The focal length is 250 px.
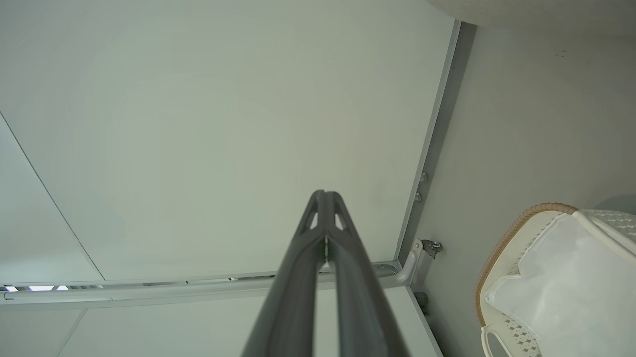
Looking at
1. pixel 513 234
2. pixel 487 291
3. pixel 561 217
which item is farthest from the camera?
pixel 487 291

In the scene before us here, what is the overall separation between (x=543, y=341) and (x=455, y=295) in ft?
1.174

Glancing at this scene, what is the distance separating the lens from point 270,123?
0.673 m

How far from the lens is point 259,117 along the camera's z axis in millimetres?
661

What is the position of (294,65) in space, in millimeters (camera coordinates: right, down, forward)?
(-60, -281, 607)

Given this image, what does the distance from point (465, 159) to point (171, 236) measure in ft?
3.130

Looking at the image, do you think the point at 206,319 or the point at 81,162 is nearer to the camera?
the point at 81,162

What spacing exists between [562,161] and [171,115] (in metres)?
0.854

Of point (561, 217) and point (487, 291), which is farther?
point (487, 291)

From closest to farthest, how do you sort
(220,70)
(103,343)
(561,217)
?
1. (561,217)
2. (220,70)
3. (103,343)

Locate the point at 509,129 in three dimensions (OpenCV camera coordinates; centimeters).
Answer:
(43.0, -10.9, 54.1)

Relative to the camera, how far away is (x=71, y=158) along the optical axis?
633mm

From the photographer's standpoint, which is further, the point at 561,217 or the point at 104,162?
the point at 104,162

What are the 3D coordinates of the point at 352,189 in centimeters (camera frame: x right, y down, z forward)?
(11.4, 4.0, 81.5)

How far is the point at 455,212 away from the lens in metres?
0.735

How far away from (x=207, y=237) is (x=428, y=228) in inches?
30.71

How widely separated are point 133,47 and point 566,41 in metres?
0.870

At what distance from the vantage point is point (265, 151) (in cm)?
71.3

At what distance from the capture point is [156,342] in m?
0.682

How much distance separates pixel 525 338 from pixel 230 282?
829 mm

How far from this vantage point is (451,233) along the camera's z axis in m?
0.757

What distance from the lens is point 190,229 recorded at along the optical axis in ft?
2.658

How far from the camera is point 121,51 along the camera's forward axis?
535mm
